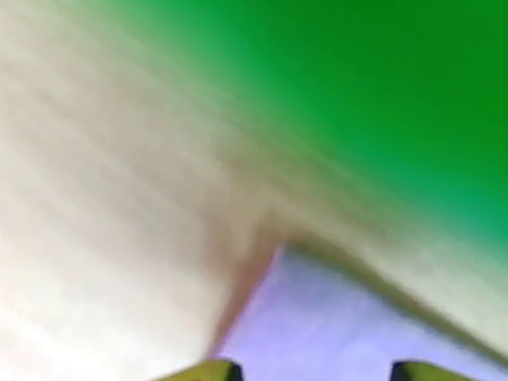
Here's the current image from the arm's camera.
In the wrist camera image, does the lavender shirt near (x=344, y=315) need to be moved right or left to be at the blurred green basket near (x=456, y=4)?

right

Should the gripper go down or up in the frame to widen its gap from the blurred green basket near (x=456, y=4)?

down

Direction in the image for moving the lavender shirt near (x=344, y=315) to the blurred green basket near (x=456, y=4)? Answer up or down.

up

